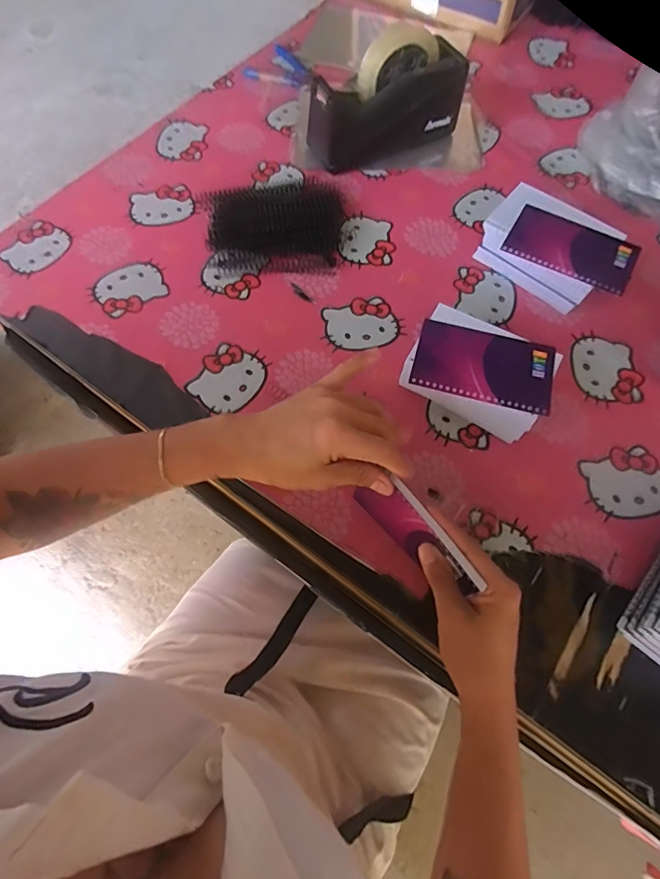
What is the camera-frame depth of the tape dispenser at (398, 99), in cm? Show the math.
Opposite edges: (309, 97), (463, 97)
Real size across the view ≈ 19.6 cm
Size in the image = 463 - 309 = 154 px
Focal length ≈ 480 px
Distance = focal length × real size / size in the image = 480 × 19.6 / 154 = 61.1 cm
